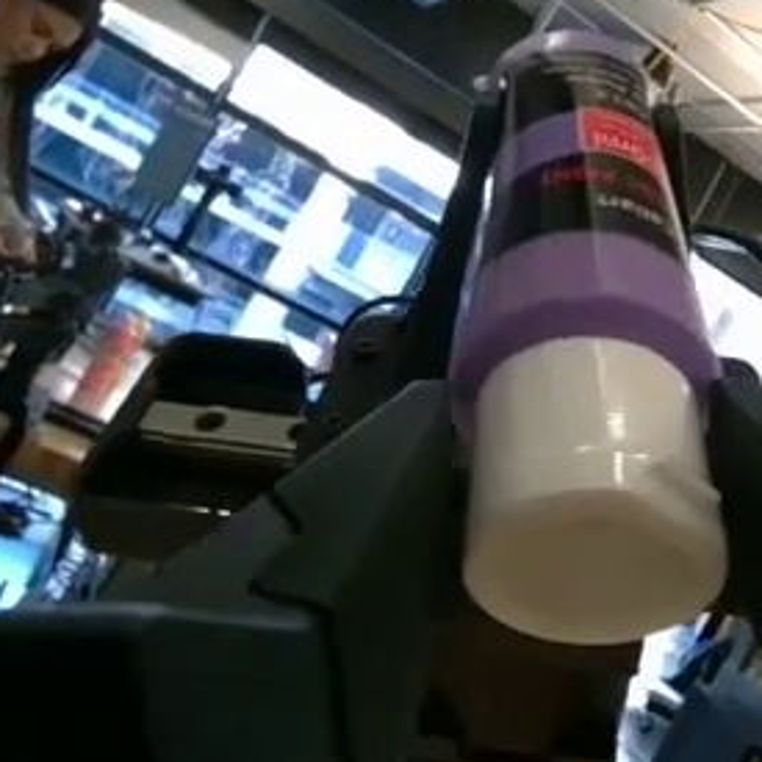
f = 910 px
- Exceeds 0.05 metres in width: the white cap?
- No
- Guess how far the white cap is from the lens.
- 0.09 metres
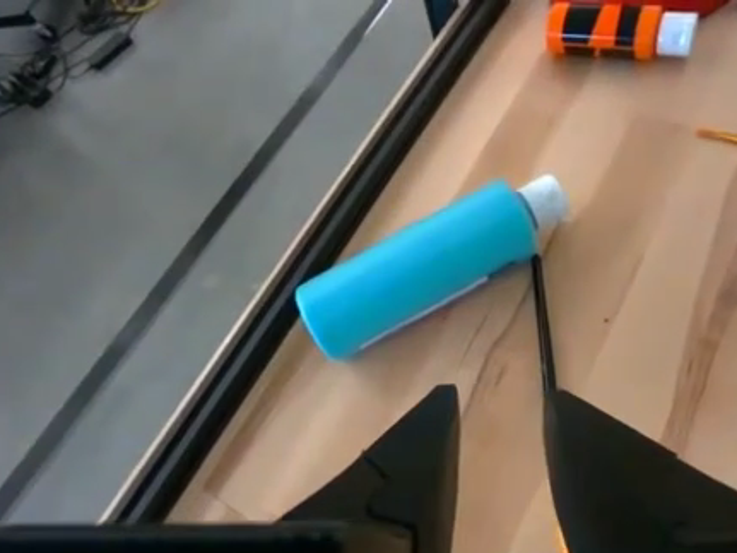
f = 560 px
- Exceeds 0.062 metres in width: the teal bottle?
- No
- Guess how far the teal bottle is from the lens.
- 0.30 metres
